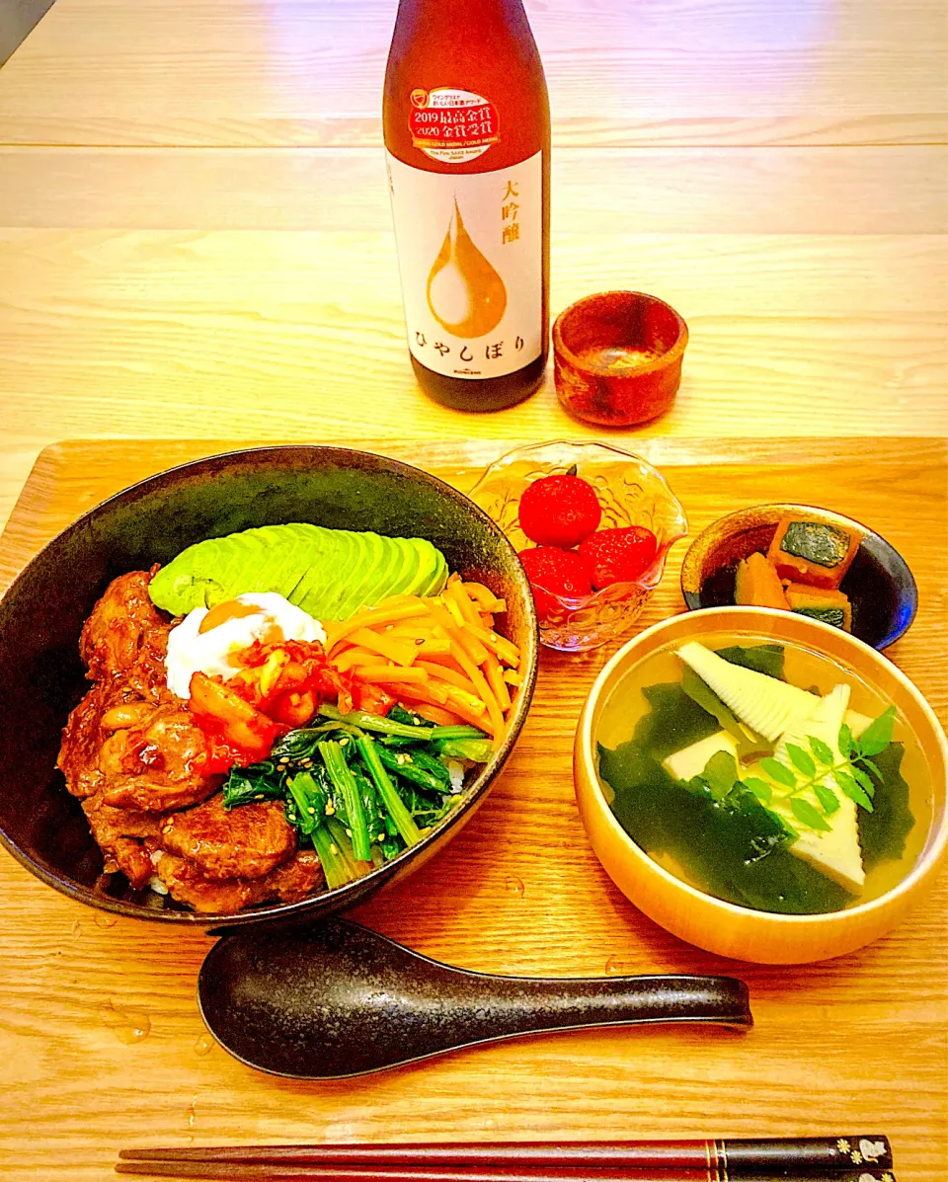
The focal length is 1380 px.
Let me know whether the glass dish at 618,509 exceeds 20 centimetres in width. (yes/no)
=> no
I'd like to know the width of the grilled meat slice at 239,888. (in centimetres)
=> 3.3 centimetres
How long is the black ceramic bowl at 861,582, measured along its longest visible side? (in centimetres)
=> 8.6 centimetres
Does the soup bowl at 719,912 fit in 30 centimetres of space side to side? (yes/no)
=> yes
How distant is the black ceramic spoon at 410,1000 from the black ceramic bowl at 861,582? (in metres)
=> 0.225 metres
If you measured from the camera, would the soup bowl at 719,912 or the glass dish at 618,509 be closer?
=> the soup bowl
